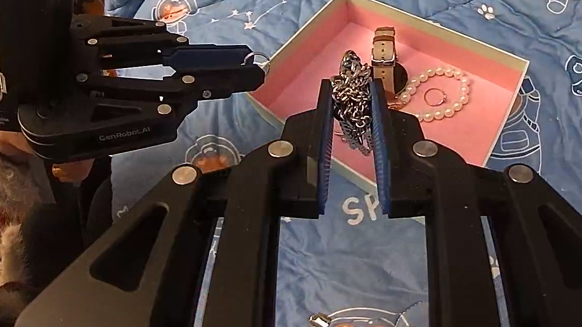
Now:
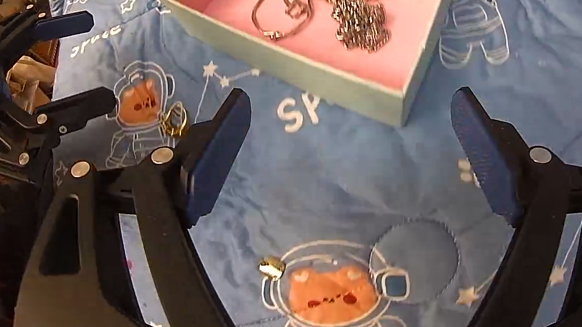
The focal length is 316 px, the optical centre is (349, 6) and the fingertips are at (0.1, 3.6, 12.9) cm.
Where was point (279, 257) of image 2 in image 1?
[327, 314]
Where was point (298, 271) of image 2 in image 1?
[340, 326]
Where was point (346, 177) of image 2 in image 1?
[391, 264]
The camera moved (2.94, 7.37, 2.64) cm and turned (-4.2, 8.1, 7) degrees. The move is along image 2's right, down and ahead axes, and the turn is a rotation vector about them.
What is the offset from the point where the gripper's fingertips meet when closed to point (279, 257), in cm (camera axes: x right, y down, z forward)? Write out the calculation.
In image 1: (327, 314)
Lens distortion: too large to triangulate
Estimated depth ≈ 13.3 cm
Right of the camera ≈ -3.9 cm
Down from the camera ≈ 14.2 cm
Offset = (right, down, depth) - fingertips = (-3.9, 14.2, 13.3) - (0.1, 3.6, 12.9) = (-4.0, 10.6, 0.4) cm
Would the fingertips close on that exact spot? no
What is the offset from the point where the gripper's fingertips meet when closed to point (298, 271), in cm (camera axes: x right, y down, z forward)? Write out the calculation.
In image 1: (340, 326)
Lens distortion: too large to triangulate
Estimated depth ≈ 12.8 cm
Right of the camera ≈ -2.9 cm
Down from the camera ≈ 14.9 cm
Offset = (right, down, depth) - fingertips = (-2.9, 14.9, 12.8) - (0.1, 3.6, 12.9) = (-3.0, 11.3, -0.1) cm
Would the fingertips close on that exact spot? no
